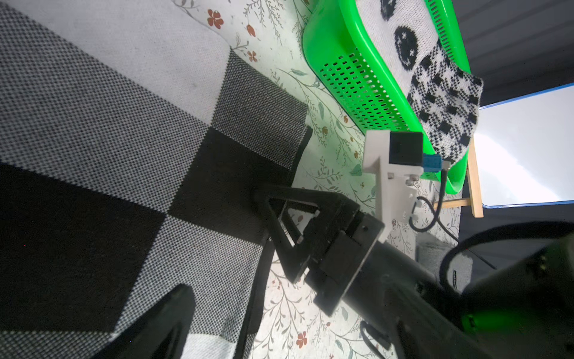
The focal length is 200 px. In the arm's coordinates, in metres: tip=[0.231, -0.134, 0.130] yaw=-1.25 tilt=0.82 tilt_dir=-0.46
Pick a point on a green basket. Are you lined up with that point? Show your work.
Green basket: at (351, 78)
Spot straight below the gripper: (212, 245)
Error right in the picture ≈ 0.141 m
Error up in the picture ≈ 0.172 m
Picture right, in the arm's axes = (cos(yaw), sin(yaw)) = (cos(-1.25), sin(-1.25)) = (0.315, -0.949)
Picture up, in the arm's axes = (-sin(yaw), cos(yaw)) = (0.949, 0.315)
Move = error right * picture right + error up * picture up = 0.141 * (0.315, -0.949) + 0.172 * (0.949, 0.315) = (0.208, -0.080) m
New position = tip + move = (0.231, -0.134) + (0.208, -0.080) = (0.439, -0.214) m
Length of the move = sqrt(0.208^2 + (-0.080)^2) = 0.223 m
Lined up (within 0.02 m)? 0.223 >= 0.02, so no
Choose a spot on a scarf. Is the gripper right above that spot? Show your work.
Scarf: at (124, 124)
Spot straight below the gripper: (212, 245)
Error right in the picture ≈ -0.067 m
Error up in the picture ≈ 0.093 m
Picture right, in the arm's axes = (cos(yaw), sin(yaw)) = (cos(-1.25), sin(-1.25)) = (0.315, -0.949)
Picture up, in the arm's axes = (-sin(yaw), cos(yaw)) = (0.949, 0.315)
Move = error right * picture right + error up * picture up = -0.067 * (0.315, -0.949) + 0.093 * (0.949, 0.315) = (0.067, 0.093) m
New position = tip + move = (0.231, -0.134) + (0.067, 0.093) = (0.298, -0.041) m
Length of the move = sqrt(0.067^2 + 0.093^2) = 0.115 m
Lined up (within 0.02 m)? 0.115 >= 0.02, so no
